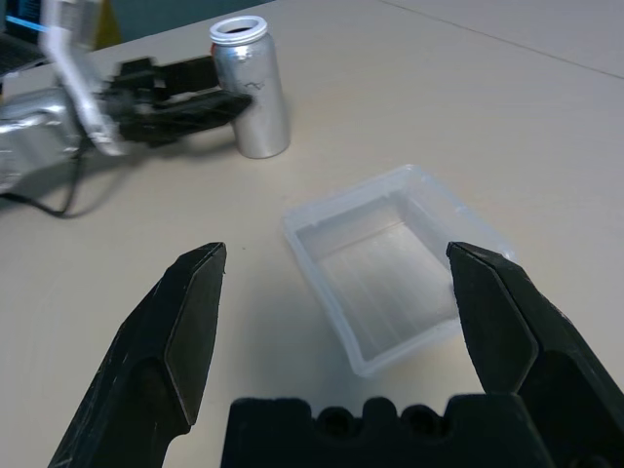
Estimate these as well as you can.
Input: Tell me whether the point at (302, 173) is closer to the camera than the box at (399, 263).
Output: No
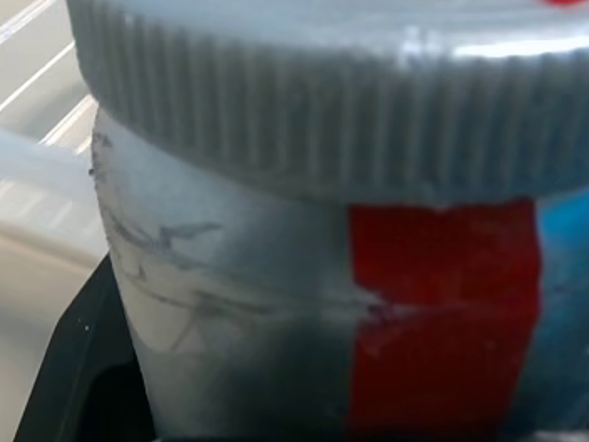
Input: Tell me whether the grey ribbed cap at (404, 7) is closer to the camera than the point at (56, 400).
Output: Yes
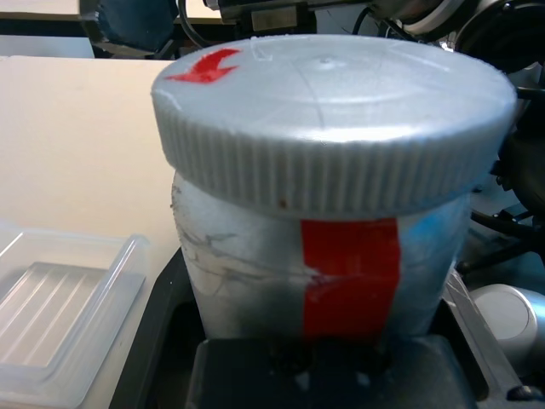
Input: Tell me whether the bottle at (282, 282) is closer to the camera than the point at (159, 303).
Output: Yes
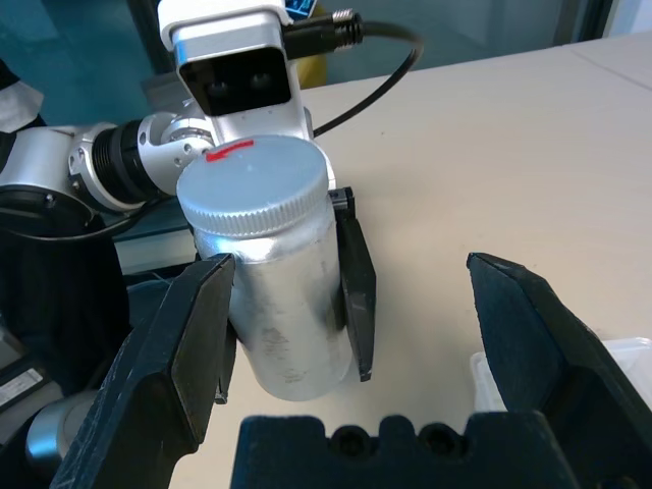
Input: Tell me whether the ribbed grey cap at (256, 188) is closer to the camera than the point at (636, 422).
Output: No
